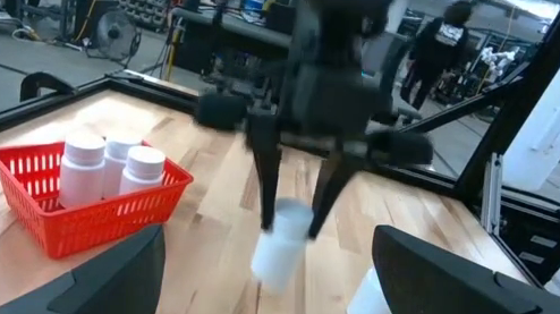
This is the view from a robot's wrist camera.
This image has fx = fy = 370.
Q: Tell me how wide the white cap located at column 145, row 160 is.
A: Probably around 34 mm.
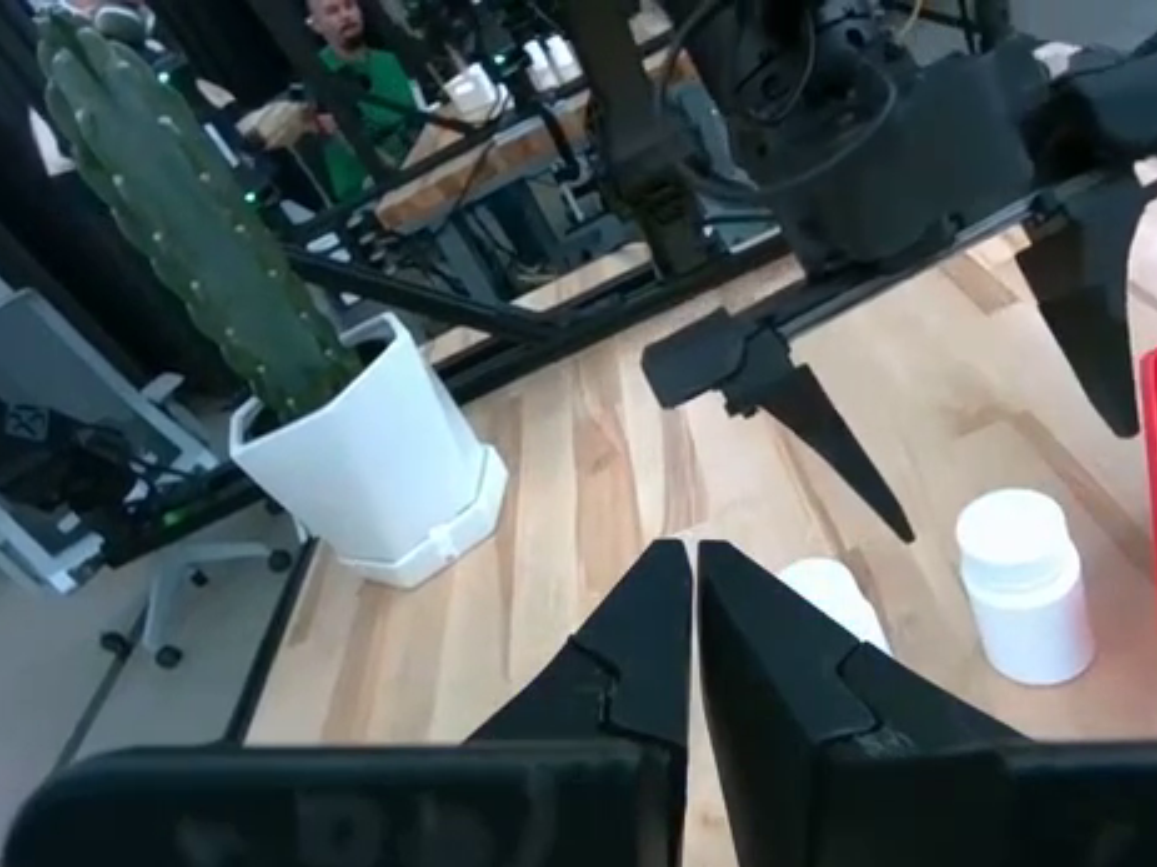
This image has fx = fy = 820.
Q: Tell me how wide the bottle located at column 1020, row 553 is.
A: Probably around 39 mm.
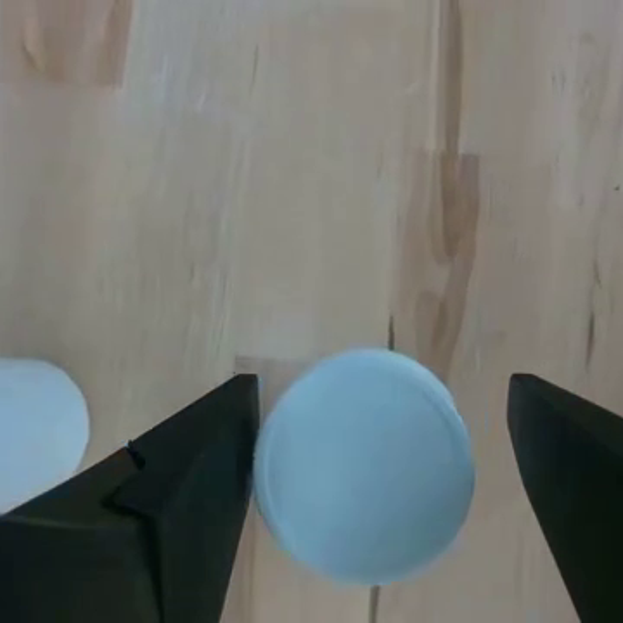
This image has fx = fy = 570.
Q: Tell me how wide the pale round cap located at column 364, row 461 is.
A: Probably around 36 mm.
